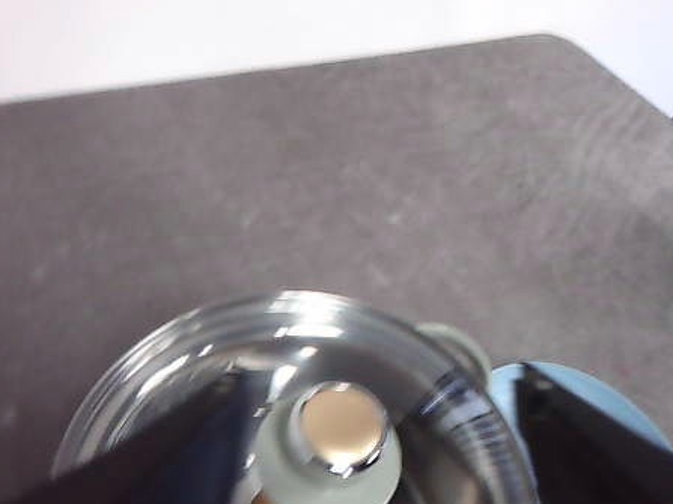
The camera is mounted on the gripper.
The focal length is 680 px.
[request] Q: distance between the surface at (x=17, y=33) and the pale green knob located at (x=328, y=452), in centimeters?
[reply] 55.3 centimeters
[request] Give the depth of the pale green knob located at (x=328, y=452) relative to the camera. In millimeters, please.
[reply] 304 millimeters
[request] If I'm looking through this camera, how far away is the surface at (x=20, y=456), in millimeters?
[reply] 469 millimeters
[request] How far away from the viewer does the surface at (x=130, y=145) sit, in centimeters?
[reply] 70.7 centimeters
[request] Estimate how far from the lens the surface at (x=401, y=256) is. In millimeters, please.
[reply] 679 millimeters
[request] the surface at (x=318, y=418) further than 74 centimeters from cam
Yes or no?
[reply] No
